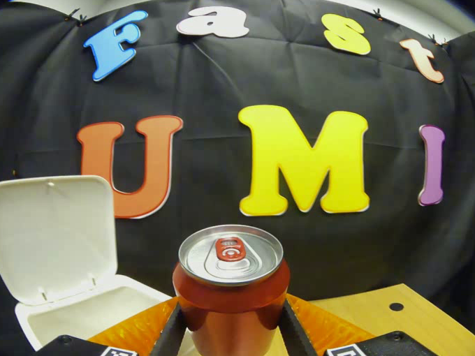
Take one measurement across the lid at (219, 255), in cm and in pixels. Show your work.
True size ≈ 5.1 cm
Edge pixels: (179, 255), (282, 255)
Size in the image = 282 - 179 = 103 px
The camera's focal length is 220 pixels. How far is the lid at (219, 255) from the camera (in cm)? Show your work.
Distance from the camera = focal length * true size / size in the image = 220 * 5.1 / 103 = 10.9 cm
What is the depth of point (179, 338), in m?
0.105
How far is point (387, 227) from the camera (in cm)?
51.1
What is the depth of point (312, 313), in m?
0.108
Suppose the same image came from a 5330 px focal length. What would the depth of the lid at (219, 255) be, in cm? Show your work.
Distance from the camera = focal length * true size / size in the image = 5330 * 5.1 / 103 = 263.9 cm
